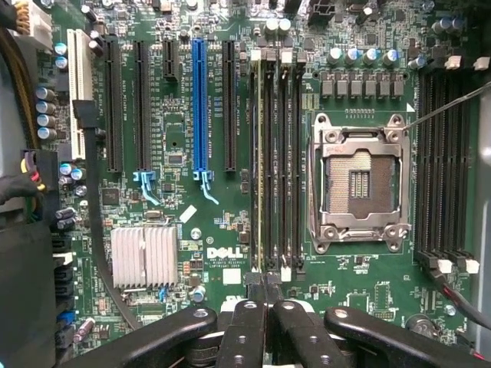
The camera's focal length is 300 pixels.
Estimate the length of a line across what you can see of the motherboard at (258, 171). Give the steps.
Physical size ≈ 30.8 cm
Endpoints: (59, 177), (474, 165)
Size in pixels = sqrt((474 - 59)^2 + (177 - 165)^2) = 415 px
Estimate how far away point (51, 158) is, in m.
0.209
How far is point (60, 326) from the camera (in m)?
0.211
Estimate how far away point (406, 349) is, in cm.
8.3
